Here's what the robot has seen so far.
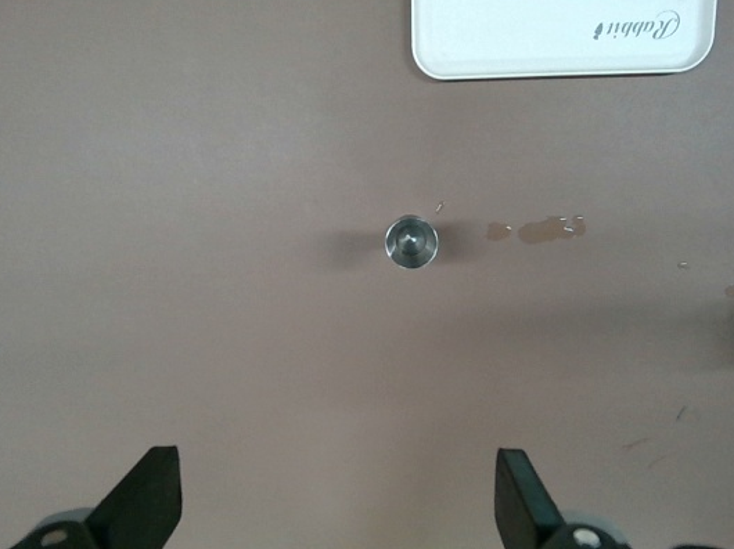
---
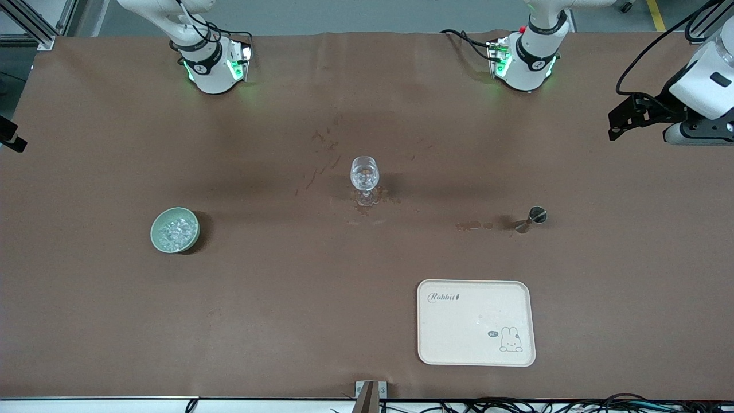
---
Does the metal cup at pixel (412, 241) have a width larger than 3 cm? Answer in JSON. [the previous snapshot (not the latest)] {"answer": true}
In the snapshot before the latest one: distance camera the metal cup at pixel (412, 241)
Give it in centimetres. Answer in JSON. {"answer_cm": 49.9}
